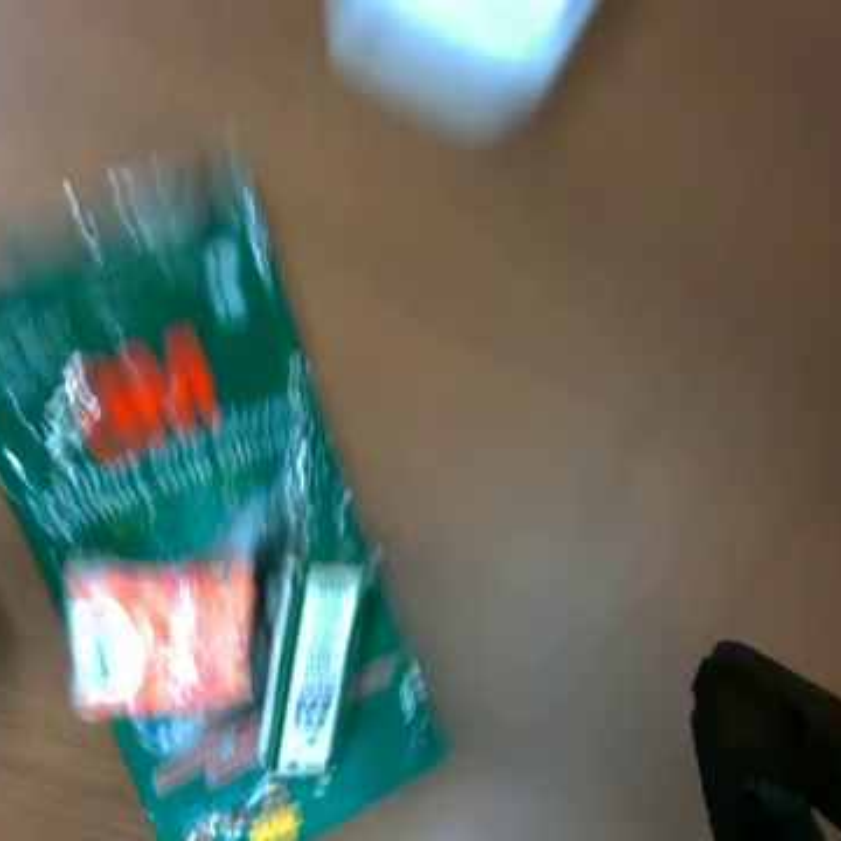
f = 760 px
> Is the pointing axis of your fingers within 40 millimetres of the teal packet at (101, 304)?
no
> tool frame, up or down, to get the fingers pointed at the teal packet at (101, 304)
down
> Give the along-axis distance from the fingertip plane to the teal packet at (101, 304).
226 millimetres
